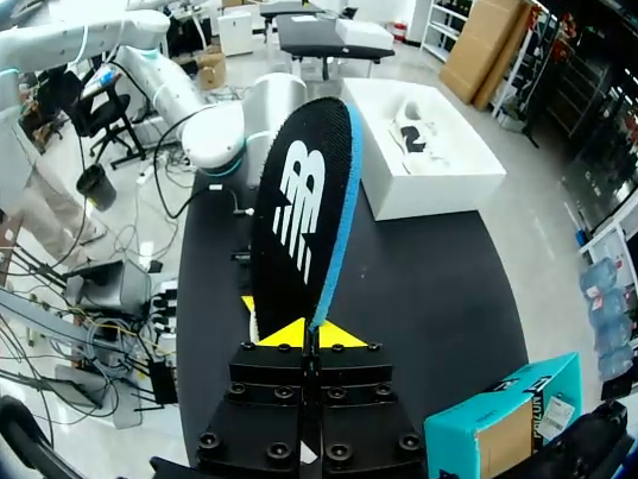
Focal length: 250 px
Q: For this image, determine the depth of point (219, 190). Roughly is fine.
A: Roughly 54 centimeters.
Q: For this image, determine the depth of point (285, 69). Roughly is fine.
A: Roughly 249 centimeters.
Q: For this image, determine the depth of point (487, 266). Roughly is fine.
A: Roughly 48 centimeters.
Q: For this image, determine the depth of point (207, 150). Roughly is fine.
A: Roughly 33 centimeters.
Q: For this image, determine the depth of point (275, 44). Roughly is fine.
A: Roughly 277 centimeters.
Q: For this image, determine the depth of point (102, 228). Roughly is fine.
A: Roughly 128 centimeters.
